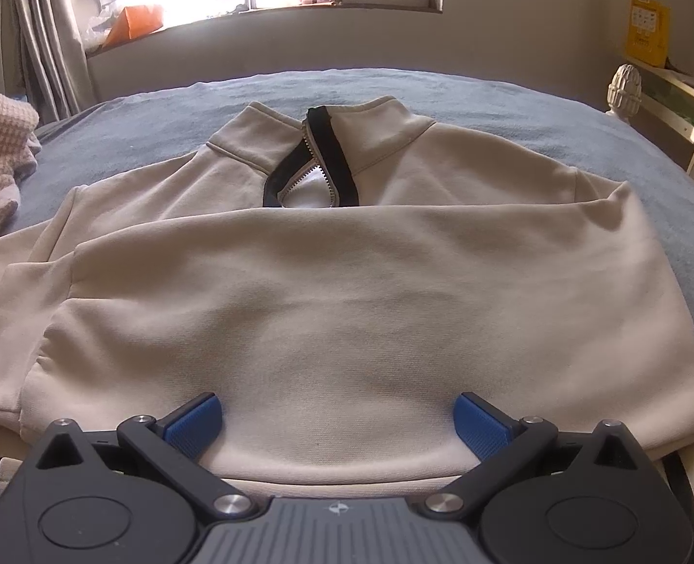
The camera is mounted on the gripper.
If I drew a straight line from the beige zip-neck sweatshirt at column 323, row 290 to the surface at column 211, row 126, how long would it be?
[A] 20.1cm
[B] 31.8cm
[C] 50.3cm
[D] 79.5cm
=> [B]
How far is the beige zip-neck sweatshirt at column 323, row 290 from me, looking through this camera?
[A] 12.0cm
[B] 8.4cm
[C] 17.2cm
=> [C]
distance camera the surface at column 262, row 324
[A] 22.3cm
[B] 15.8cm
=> [B]
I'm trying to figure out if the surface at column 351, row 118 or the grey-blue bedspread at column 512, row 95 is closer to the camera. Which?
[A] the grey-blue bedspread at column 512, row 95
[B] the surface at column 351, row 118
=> [B]
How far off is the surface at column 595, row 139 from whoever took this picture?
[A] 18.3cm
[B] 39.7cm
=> [B]
